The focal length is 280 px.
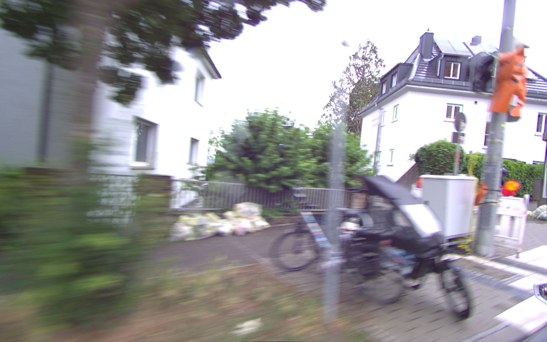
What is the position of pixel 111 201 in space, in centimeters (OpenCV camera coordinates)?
(-115, 19, 196)

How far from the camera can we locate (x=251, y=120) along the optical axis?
7355 mm

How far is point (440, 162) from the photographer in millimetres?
10106

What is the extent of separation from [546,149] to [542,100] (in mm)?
11130

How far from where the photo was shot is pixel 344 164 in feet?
30.0

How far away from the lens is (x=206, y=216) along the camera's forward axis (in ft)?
19.7

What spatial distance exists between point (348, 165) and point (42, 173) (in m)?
7.91

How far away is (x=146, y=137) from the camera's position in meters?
9.03

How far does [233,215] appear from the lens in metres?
6.14

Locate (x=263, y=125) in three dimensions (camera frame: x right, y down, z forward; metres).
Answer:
(-0.28, -1.07, 6.64)

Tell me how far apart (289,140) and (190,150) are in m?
7.98

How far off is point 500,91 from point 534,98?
1848 cm

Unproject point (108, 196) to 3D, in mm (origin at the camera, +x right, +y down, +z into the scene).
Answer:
(-1236, 169, 2078)

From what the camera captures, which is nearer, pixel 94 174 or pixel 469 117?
pixel 94 174

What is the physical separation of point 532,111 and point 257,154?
20.6m

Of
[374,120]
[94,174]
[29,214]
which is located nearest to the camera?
[94,174]

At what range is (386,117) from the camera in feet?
68.3

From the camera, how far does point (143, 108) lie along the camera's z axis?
8123 mm

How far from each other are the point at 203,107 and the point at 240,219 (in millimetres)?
9962

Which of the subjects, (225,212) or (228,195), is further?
(228,195)

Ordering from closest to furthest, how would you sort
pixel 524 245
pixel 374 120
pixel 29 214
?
pixel 29 214
pixel 524 245
pixel 374 120

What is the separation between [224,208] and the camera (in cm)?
635

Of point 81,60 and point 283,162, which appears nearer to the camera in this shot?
point 81,60
